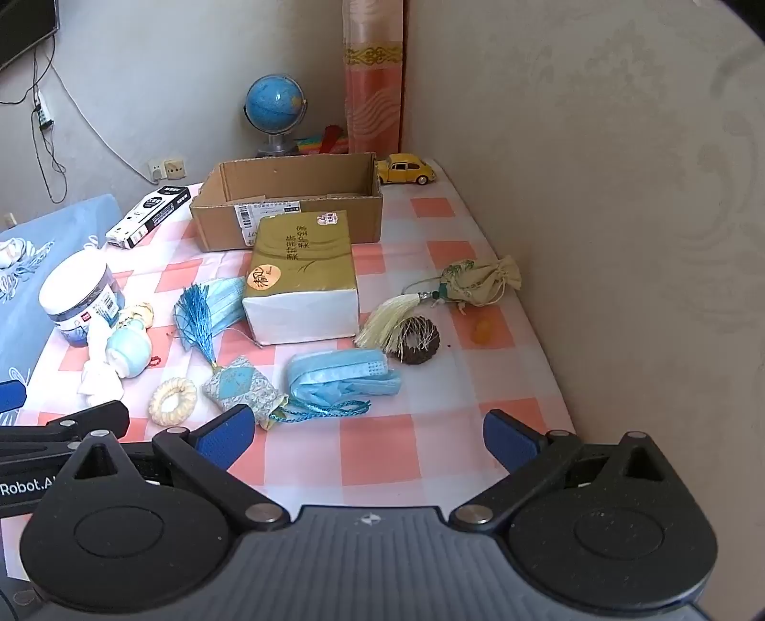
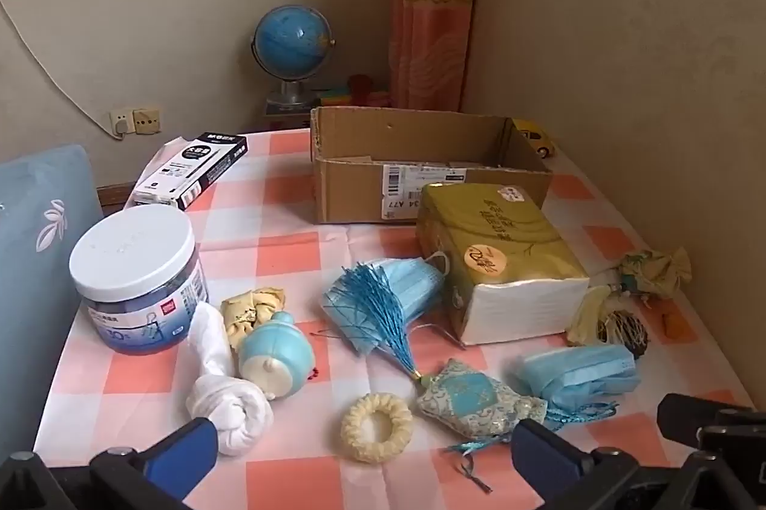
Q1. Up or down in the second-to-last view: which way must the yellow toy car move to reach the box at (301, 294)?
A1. Down.

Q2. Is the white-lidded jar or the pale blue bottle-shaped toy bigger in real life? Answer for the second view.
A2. The white-lidded jar.

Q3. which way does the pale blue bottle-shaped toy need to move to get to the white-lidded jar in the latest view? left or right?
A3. Left.

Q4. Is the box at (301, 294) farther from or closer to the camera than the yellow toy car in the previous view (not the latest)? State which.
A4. Closer.

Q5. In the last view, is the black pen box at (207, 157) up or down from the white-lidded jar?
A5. Up.

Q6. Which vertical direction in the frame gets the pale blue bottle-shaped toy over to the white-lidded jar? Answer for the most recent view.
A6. Up.

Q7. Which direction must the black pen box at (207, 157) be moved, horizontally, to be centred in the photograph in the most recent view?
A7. Right.

